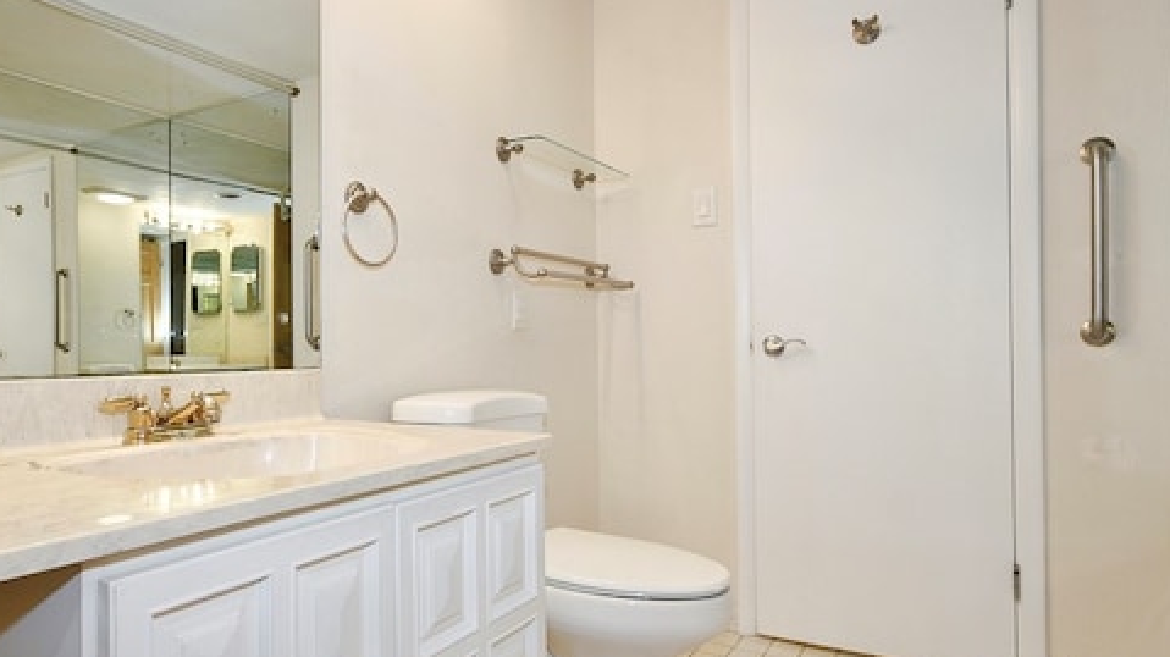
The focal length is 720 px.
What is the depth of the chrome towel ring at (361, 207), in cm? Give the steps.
Opposite edges: (369, 185), (369, 269)
True size ~ 18.3 cm
Size in pixels = 269 - 185 = 84 px
Depth = focal length * true size / size in pixels = 720 * 18.3 / 84 = 156.9 cm
